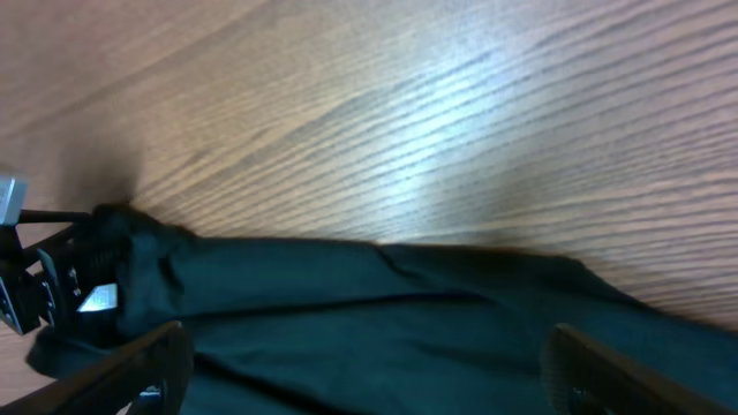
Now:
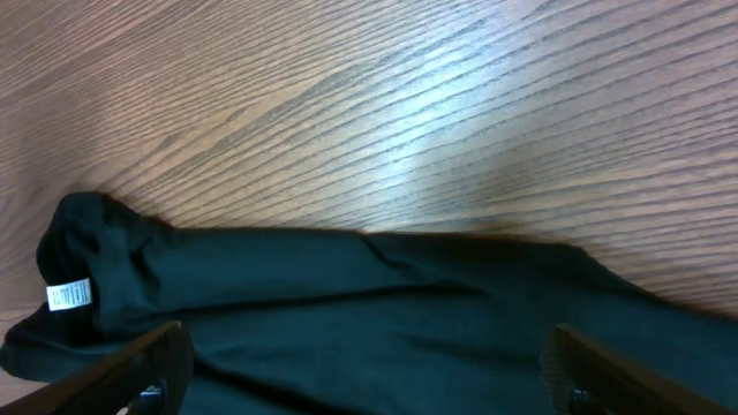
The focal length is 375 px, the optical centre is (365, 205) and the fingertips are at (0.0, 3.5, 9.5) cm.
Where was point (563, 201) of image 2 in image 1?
[562, 217]
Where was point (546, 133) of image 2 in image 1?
[545, 154]
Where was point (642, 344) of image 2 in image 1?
[637, 351]
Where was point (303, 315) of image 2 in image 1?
[319, 320]
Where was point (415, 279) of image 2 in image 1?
[425, 287]
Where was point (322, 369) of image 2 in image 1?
[334, 373]
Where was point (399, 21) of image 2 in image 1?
[413, 53]
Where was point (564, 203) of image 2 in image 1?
[563, 219]
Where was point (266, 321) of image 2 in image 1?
[284, 326]
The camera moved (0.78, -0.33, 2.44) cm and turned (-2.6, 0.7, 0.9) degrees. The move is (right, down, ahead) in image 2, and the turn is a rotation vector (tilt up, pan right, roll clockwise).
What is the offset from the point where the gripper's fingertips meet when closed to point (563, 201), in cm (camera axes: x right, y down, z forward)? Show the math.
Match in image 1: (562, 217)
Lens distortion: small
Without the rotation = (562, 217) rotated by (2.6, -0.7, -0.9) degrees = (556, 197)
Disparity in x = 556 − 563 = -7 px, too small to triangulate
Depth ≈ 25.5 cm
Right of the camera = (x − centre x) × depth ÷ focal length = (563 − 365) × 25.5 ÷ 375 = 13.5 cm
Down from the camera = (y − centre y) × depth ÷ focal length = (201 − 205) × 25.5 ÷ 375 = -0.3 cm
From the fingertips = (right, down, depth) − fingertips = (13.5, -0.3, 25.5) − (0.0, 3.5, 9.5) = (13.5, -3.8, 16.0) cm
Would the fingertips close on that exact spot? no
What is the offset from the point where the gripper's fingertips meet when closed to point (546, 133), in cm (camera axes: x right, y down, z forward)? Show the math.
Match in image 1: (545, 154)
Lens distortion: small
Without the rotation = (545, 154) rotated by (2.6, -0.7, -0.9) degrees = (540, 134)
Disparity in x = 540 − 546 = -6 px, too small to triangulate
Depth ≈ 24.9 cm
Right of the camera = (x − centre x) × depth ÷ focal length = (546 − 365) × 24.9 ÷ 375 = 12.0 cm
Down from the camera = (y − centre y) × depth ÷ focal length = (133 − 205) × 24.9 ÷ 375 = -4.8 cm
From the fingertips = (right, down, depth) − fingertips = (12.0, -4.8, 24.9) − (0.0, 3.5, 9.5) = (12.0, -8.3, 15.4) cm
Would the fingertips close on that exact spot? no
